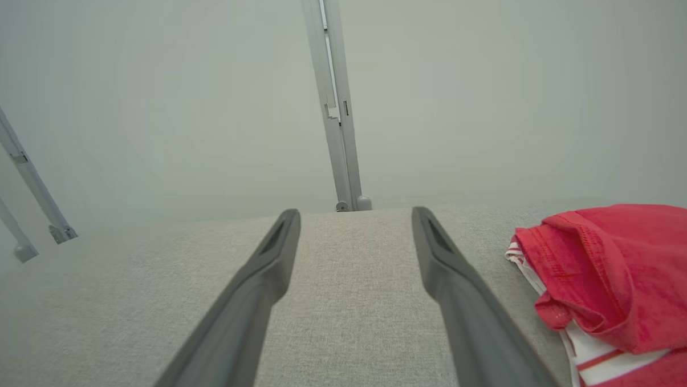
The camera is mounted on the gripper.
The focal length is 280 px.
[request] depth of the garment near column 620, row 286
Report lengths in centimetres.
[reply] 16.6
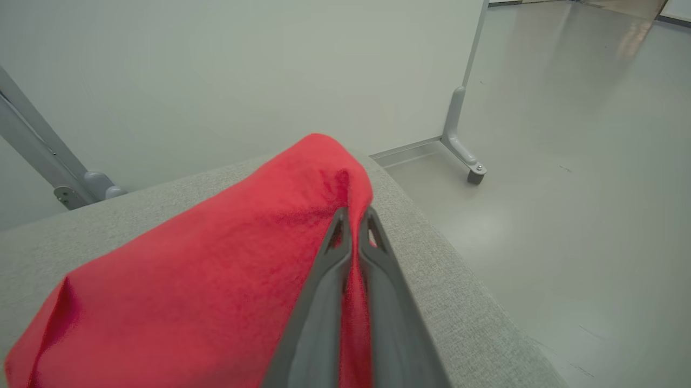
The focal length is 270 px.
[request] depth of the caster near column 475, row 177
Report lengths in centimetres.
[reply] 90.1
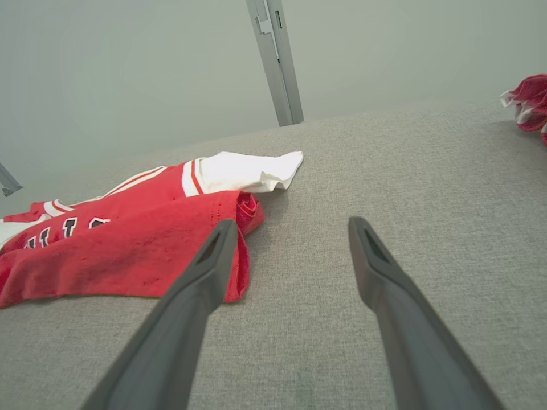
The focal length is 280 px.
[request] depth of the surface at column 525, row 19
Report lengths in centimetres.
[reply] 56.8
